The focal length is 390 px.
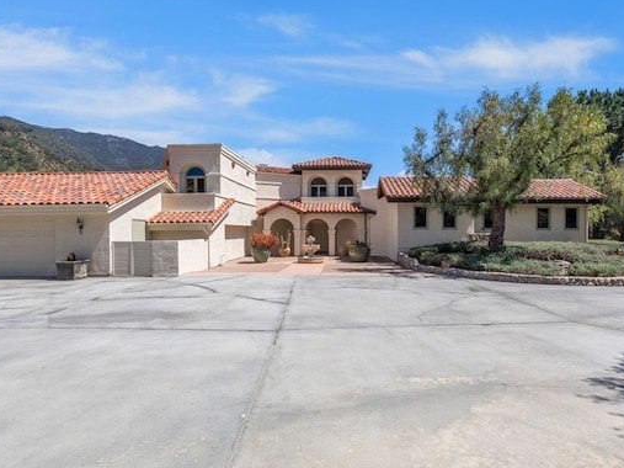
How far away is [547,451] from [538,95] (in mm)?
17678

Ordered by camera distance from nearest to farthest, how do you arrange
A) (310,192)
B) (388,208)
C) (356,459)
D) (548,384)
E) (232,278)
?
(356,459)
(548,384)
(232,278)
(388,208)
(310,192)

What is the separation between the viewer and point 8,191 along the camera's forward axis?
17899mm

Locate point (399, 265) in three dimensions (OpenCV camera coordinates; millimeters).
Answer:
(4787, 1718, 21235)

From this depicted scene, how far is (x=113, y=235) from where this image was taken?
1715 cm

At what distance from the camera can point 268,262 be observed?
2294 cm

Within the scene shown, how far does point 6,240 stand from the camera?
1697cm

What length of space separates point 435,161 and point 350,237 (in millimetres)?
12676

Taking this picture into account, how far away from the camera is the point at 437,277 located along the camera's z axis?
1581 cm

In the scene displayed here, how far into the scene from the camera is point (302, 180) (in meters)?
31.2

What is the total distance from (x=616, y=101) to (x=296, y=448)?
41.5 m

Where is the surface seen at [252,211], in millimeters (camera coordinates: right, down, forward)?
(-4445, -1715, 29602)

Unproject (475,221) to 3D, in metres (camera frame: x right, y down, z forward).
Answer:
(10.05, -0.79, 23.73)

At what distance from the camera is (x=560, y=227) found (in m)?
23.5

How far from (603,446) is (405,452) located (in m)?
1.85

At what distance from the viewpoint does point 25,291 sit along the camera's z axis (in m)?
12.9

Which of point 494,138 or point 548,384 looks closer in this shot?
point 548,384

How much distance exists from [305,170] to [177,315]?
75.6 ft

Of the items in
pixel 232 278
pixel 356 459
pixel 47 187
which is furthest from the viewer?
pixel 47 187

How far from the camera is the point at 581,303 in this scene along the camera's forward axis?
34.7 feet

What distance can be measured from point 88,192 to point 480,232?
69.9ft

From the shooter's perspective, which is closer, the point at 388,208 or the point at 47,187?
the point at 47,187

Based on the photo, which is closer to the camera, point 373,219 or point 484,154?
point 484,154
